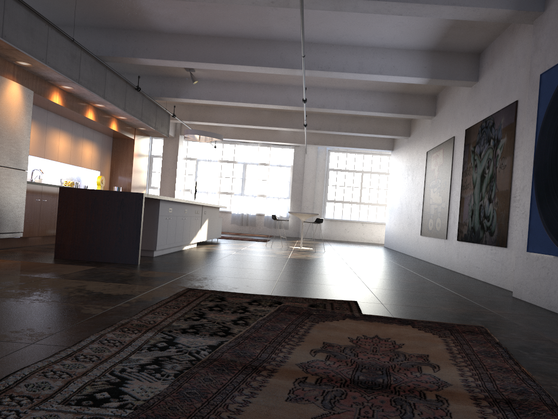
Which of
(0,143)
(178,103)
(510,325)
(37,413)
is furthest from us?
(178,103)

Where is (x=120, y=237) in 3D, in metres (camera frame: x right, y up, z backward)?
(-2.39, -0.23, -6.46)

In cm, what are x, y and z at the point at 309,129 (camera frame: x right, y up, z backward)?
(31, 274, -1454)

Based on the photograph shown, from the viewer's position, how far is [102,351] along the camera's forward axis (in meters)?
2.46

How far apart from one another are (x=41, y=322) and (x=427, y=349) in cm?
242

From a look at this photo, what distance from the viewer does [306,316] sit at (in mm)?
3719

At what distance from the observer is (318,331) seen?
3.20 m

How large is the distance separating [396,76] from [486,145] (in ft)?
6.70

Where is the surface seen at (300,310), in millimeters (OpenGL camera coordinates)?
(9, -738, -3931)

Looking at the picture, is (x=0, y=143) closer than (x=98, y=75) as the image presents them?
Yes

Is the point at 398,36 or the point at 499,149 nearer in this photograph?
the point at 499,149

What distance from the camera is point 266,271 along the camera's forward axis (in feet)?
22.3

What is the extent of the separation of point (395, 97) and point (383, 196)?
9062 mm

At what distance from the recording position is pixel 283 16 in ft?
25.3

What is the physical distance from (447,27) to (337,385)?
6984 mm

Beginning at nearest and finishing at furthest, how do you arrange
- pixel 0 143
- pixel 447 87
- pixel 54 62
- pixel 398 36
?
pixel 0 143
pixel 54 62
pixel 398 36
pixel 447 87

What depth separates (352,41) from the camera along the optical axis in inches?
336

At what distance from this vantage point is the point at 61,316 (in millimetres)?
3223

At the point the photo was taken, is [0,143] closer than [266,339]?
No

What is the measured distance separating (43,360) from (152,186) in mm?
18952

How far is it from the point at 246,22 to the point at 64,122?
432cm

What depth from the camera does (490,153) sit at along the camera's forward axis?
7813 millimetres

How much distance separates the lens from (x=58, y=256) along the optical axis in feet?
21.2
